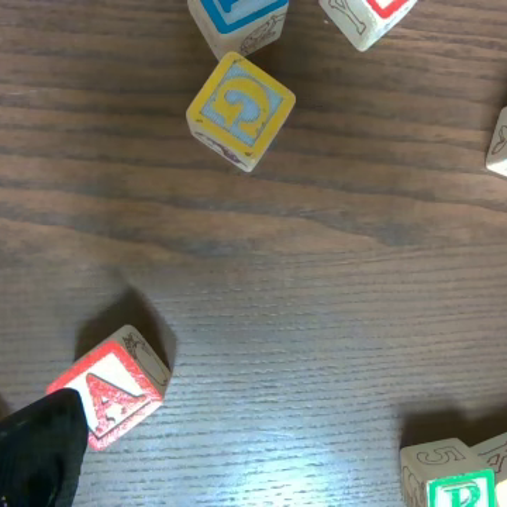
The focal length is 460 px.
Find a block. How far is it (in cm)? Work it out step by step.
Position in the image: (241, 106)
Opposite edges: (203, 86), (275, 135)
Apparent size = √((275 − 203)² + (135 − 86)²) = 87 px
Physical size ≈ 3.1 cm
Depth = focal length × physical size / apparent size = 460 × 3.1 / 87 = 16.4 cm
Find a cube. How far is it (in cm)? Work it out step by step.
Position in the image: (120, 378)
Opposite edges: (86, 354), (139, 421)
Apparent size = √((139 − 86)² + (421 − 354)²) = 85 px
Physical size ≈ 3.1 cm
Depth = focal length × physical size / apparent size = 460 × 3.1 / 85 = 16.8 cm
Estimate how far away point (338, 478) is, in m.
0.21
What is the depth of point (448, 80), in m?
0.21
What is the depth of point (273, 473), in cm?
20.3
